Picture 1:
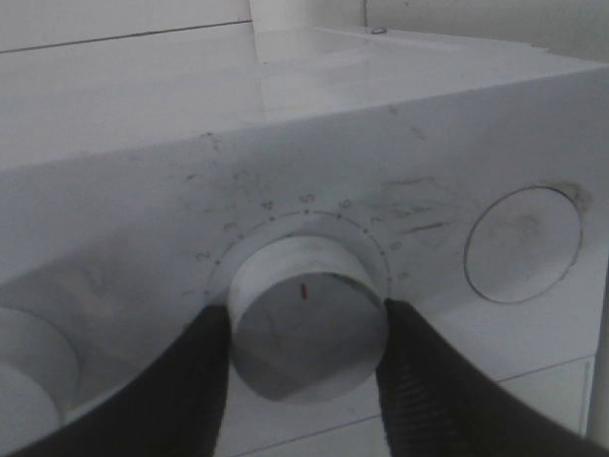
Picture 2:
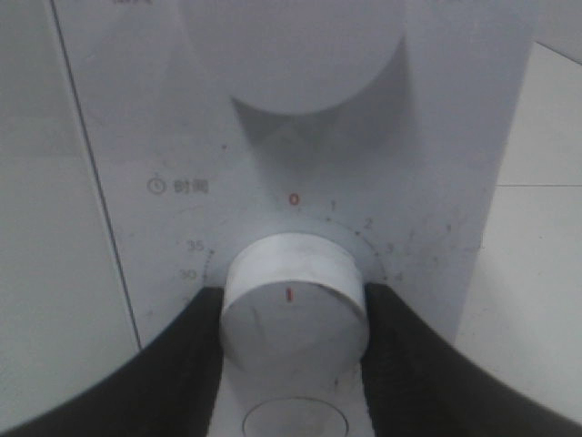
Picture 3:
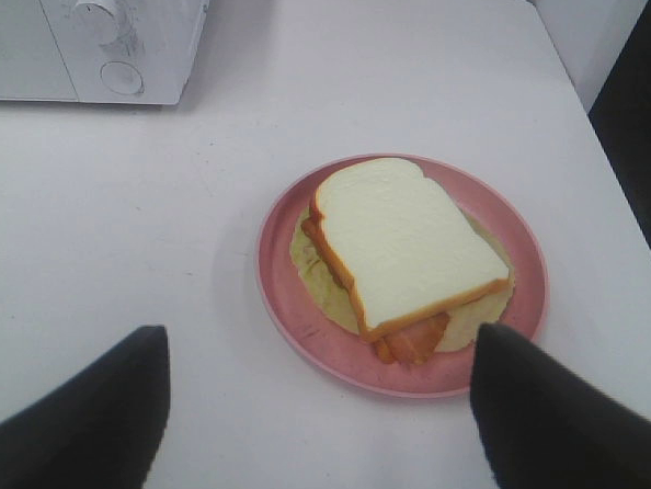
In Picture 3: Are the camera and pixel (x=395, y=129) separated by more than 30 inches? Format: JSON {"estimate": false}
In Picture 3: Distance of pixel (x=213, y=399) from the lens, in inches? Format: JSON {"estimate_in": 14.1}
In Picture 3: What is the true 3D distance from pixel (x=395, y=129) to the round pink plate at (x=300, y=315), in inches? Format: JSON {"estimate_in": 8.9}
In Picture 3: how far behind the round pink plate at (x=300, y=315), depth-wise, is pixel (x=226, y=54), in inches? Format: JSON {"estimate_in": 7.9}
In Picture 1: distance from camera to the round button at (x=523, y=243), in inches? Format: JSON {"estimate_in": 5.4}
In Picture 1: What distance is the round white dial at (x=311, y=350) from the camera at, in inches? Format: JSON {"estimate_in": 4.3}
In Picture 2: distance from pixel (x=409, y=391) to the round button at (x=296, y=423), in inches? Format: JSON {"estimate_in": 3.3}
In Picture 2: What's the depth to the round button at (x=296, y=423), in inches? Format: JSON {"estimate_in": 6.0}
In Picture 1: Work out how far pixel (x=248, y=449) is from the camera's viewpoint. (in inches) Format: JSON {"estimate_in": 5.6}
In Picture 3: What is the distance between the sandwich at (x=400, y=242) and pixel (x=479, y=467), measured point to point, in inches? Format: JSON {"estimate_in": 5.7}
